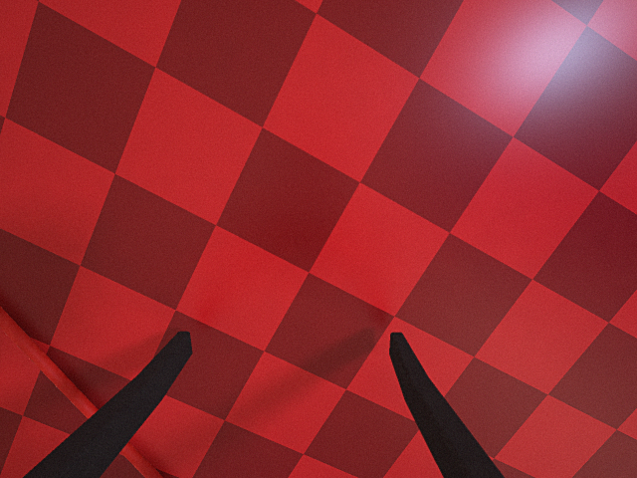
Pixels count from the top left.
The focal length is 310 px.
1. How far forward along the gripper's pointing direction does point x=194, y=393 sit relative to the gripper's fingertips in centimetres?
0.8 centimeters
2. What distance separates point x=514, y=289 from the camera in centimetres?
11.5 centimeters
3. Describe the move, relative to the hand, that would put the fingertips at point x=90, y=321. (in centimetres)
7.6 centimeters to the left, 0.4 centimeters up and 0.8 centimeters forward
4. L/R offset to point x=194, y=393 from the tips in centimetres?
4.0 centimeters to the left
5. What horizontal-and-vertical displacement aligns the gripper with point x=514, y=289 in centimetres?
8.2 centimeters to the right and 1.6 centimeters up
